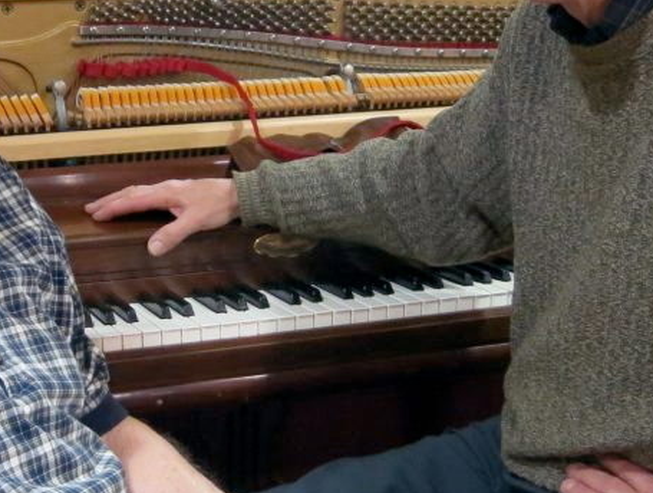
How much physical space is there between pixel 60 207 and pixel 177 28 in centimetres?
39

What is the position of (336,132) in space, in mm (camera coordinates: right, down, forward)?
(16, -184, 2160)

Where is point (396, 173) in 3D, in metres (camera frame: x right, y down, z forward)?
(0.10, -0.10, 1.88)

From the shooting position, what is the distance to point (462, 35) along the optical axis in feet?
7.67

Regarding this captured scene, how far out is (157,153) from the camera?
6.81 ft

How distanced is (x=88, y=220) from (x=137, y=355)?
223 millimetres

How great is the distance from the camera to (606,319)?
5.05 feet

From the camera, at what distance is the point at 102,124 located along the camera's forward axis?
6.67ft

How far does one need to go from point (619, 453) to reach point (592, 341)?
0.14 m

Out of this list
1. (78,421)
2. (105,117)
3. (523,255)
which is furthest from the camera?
(105,117)

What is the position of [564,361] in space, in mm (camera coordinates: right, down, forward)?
(284, 137, 1598)

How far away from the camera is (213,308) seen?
1.87m

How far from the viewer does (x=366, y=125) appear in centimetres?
213

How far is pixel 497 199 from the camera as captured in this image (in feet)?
6.08

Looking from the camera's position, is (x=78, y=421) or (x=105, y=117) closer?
(x=78, y=421)

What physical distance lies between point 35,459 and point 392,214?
74 cm

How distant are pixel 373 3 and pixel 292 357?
0.71 metres

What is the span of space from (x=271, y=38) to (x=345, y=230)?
439 millimetres

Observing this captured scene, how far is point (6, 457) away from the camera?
4.23 feet

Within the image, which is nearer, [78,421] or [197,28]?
[78,421]

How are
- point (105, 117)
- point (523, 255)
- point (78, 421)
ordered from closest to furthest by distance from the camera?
point (78, 421), point (523, 255), point (105, 117)

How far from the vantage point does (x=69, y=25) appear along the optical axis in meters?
2.05
